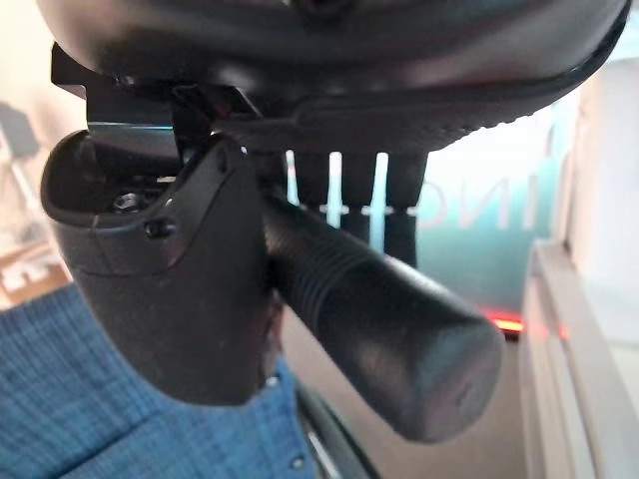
What's the camera depth reading for the surface at (266, 124)? I need it in inches. Round it.
Answer:
3
i need the depth for the surface at (311, 299)
I need it in inches. Round it.
Answer:
3
How far off is the surface at (256, 67) from whoever took this picture? I need it in inches. Round it.
Answer:
2
Could you work out the distance between the surface at (159, 351) and the surface at (256, 67)? I need it in inches. Round it.
Answer:
2
